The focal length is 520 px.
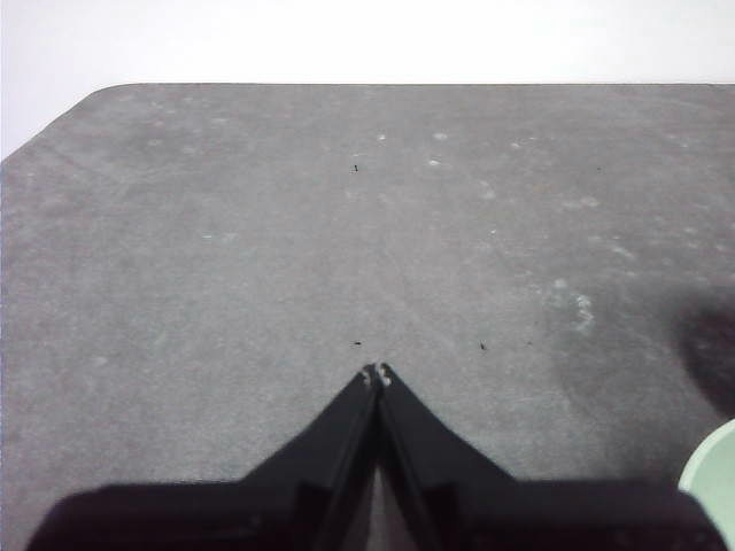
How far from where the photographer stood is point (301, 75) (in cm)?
73.0

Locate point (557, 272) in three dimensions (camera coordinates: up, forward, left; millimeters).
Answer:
(3, 369, -128)

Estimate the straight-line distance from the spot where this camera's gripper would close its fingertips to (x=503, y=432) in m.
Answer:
0.147

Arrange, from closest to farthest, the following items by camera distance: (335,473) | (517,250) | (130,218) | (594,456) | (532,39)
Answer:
(335,473)
(594,456)
(517,250)
(130,218)
(532,39)

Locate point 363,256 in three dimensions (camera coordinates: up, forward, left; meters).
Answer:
(0.015, 0.382, 0.010)

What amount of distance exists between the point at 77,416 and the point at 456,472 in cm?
24.4

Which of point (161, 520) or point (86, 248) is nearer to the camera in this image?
point (161, 520)

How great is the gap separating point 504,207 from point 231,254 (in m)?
0.229

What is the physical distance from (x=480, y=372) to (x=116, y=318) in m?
0.220

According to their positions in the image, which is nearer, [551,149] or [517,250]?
[517,250]

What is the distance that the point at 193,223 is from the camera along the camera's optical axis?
0.415 m

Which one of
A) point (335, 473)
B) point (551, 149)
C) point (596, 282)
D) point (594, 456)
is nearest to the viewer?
point (335, 473)

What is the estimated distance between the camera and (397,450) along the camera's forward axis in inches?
3.52

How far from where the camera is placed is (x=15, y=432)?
251 millimetres

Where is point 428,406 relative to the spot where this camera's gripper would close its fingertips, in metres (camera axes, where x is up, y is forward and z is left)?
(-0.040, 0.136, -0.027)

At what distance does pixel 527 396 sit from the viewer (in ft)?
0.905

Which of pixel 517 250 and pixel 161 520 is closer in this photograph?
pixel 161 520

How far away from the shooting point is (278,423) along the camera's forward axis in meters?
0.259

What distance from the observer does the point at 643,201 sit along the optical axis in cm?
45.8

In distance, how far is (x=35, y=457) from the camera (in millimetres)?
240

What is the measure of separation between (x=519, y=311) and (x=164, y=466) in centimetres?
22.0

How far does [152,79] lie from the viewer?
72.3 cm

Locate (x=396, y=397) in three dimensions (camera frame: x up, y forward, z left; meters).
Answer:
(-0.026, 0.110, -0.004)

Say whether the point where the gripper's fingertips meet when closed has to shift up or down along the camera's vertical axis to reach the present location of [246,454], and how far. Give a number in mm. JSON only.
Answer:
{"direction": "down", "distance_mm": 56}

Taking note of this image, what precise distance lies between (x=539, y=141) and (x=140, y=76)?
0.538 meters

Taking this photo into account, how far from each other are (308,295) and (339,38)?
0.494 meters

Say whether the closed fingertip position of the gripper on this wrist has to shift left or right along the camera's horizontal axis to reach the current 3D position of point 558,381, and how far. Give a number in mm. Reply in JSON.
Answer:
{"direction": "right", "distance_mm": 99}
